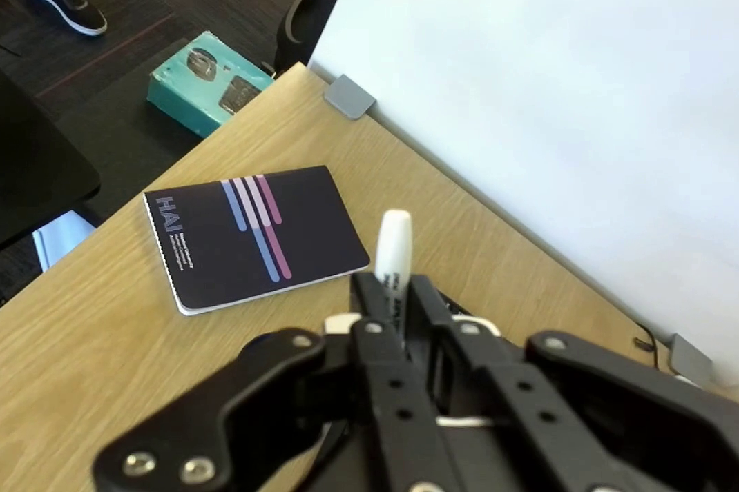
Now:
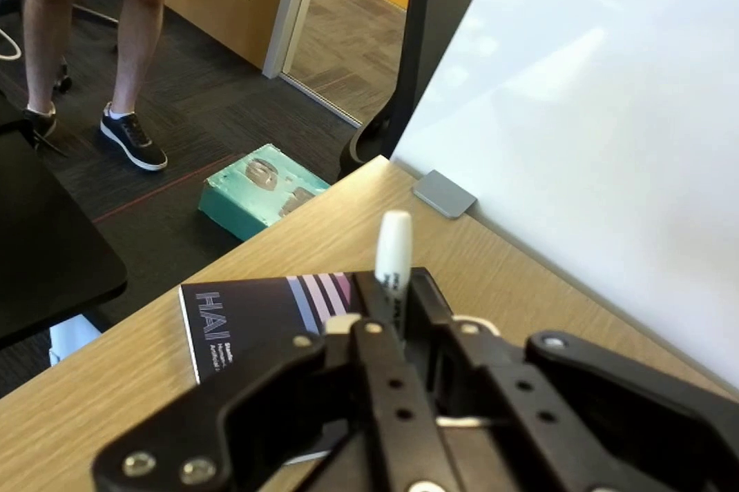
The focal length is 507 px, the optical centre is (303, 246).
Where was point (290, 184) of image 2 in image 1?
[228, 73]
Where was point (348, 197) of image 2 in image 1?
[272, 104]
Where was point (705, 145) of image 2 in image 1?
[530, 71]
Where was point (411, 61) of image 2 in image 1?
out of view
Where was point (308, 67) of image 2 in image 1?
out of view
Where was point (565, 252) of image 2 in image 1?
[439, 145]
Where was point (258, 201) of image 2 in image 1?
[200, 92]
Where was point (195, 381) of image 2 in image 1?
[162, 258]
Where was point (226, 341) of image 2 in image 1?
[180, 232]
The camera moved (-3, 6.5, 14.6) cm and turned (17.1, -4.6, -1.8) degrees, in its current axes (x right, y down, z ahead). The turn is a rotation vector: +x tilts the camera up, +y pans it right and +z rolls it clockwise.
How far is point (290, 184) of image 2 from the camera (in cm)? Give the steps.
In image 1: (228, 73)
Lens distortion: small
With the camera's turn undone = (228, 73) rotated by (-17.1, 4.6, 1.8) degrees = (275, 230)
Parallax in y = 230 - 184 = 46 px
Pixels from centre = 230 - 246 = -16 px
Depth = (focal length * move down - pixels from centre * move ahead) / parallax = (507 * 6.5 - (-16) * 14.6) / 46 = (3295.5 - (-233.6)) / 46 = 3529.1 / 46 = 76.7 cm
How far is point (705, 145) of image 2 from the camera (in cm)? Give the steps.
In image 1: (530, 71)
Lens distortion: small
With the camera's turn undone = (530, 71) rotated by (-17.1, 4.6, 1.8) degrees = (570, 233)
Parallax in x = 570 - 705 = -135 px
Pixels from centre = 570 - 303 = 267 px
Depth = (focal length * move right - pixels from centre * move ahead) / parallax = (507 * (-3) - 267 * 14.6) / (-135) = (-1521 - 3898.2) / (-135) = -5419.2 / (-135) = 40.1 cm
